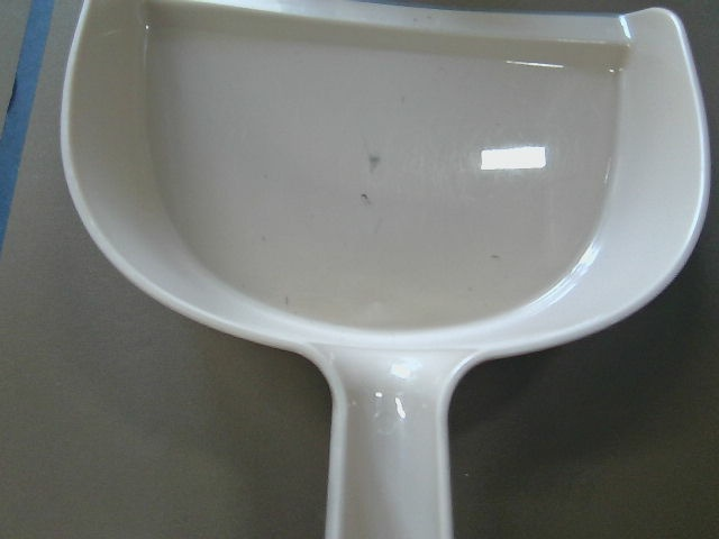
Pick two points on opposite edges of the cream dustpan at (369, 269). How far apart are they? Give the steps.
True span ≈ 18.3 cm
Opposite edges: (119, 269), (677, 269)
Span in pixels = 677 − 119 = 558 px
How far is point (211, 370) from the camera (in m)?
0.198
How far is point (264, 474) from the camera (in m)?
0.191
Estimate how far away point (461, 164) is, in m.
0.219
